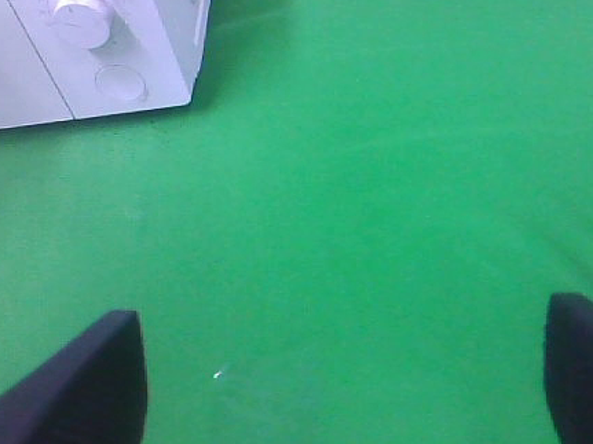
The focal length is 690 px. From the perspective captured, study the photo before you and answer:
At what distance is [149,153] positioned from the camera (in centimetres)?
52.2

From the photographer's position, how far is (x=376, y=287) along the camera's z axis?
0.415 m

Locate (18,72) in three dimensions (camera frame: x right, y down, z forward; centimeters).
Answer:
(-19.9, -10.8, 50.1)

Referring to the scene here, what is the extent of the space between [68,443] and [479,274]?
349 millimetres

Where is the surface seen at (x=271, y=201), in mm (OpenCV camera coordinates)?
(-17, -14, 472)

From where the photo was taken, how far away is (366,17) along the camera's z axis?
23.26 inches

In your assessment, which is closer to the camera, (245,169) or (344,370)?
(344,370)

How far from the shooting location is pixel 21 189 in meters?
0.518

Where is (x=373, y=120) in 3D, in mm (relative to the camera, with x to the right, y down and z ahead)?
(58, -76, 508)

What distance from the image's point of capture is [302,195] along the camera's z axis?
0.472m

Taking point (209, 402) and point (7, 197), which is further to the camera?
point (7, 197)

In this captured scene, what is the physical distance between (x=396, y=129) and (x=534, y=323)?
178 mm

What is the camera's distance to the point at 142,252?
46.2cm

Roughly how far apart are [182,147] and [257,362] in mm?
193

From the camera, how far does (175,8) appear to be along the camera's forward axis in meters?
0.502

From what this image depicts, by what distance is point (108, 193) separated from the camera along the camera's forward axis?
0.502 meters

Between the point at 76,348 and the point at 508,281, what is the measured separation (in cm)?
34.2

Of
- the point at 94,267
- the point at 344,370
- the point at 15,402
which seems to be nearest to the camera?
the point at 15,402

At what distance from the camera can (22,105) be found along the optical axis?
527 mm

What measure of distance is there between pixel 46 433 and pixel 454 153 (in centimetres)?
42.2

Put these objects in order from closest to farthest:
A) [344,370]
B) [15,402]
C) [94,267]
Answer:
[15,402], [344,370], [94,267]

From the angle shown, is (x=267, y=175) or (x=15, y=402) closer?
(x=15, y=402)

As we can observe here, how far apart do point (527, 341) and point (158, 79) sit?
31.2 cm
